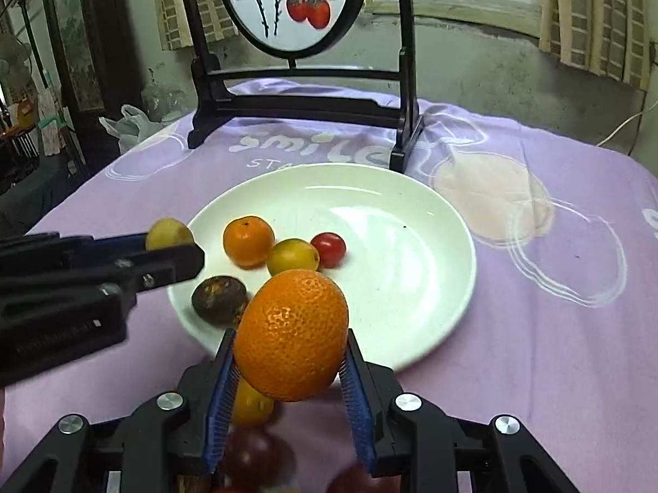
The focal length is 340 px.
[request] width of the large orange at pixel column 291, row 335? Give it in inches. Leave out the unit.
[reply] 1.3
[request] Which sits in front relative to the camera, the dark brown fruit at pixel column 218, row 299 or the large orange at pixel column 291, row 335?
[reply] large orange
